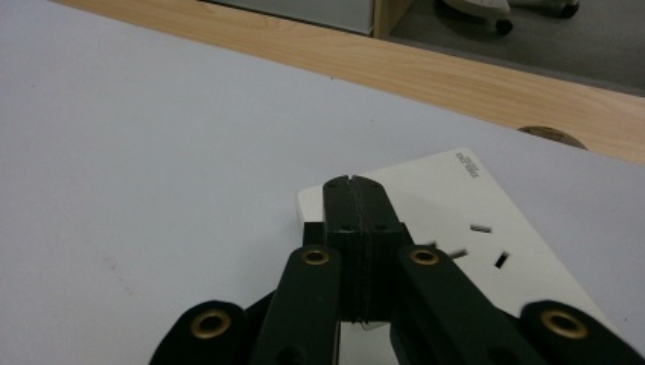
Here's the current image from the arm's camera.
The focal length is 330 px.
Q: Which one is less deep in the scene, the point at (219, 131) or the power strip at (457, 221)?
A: power strip at (457, 221)
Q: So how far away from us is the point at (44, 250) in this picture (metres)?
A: 0.160
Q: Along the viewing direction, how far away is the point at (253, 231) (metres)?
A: 0.161
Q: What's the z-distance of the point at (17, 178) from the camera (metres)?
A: 0.191
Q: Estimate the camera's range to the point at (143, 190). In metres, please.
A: 0.181
